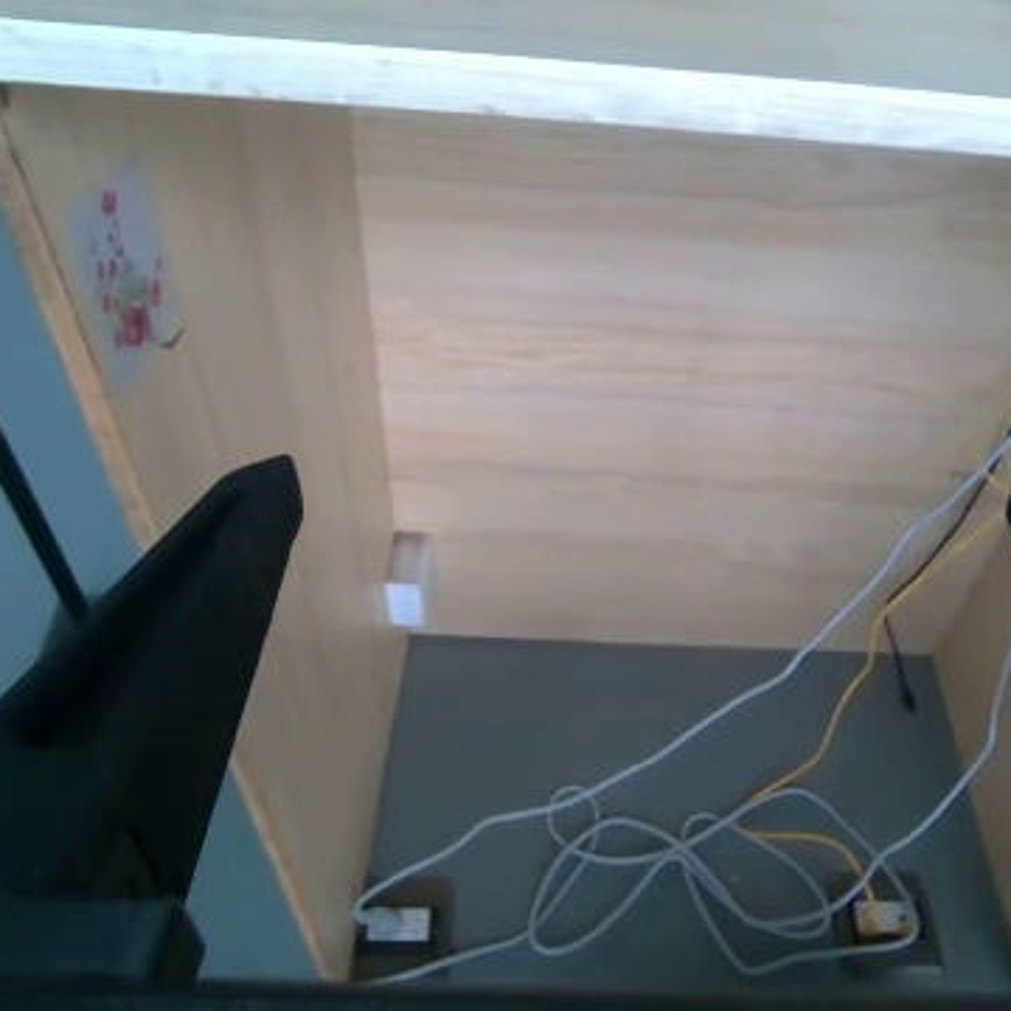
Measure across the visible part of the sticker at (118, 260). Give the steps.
True size ≈ 7.1 cm
Opposite edges: (101, 185), (142, 360)
Size in pixels = √((142 − 101)² + (360 − 185)²) = 180 px
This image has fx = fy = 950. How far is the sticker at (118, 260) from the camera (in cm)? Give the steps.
Depth = focal length × true size ÷ size in pixels = 950 × 7.1 ÷ 180 = 37.5 cm
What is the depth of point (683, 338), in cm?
96.7
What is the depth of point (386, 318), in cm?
94.1
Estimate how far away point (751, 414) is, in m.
1.041
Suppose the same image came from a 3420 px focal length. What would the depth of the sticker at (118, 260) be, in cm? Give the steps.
Depth = focal length × true size ÷ size in pixels = 3420 × 7.1 ÷ 180 = 134.9 cm
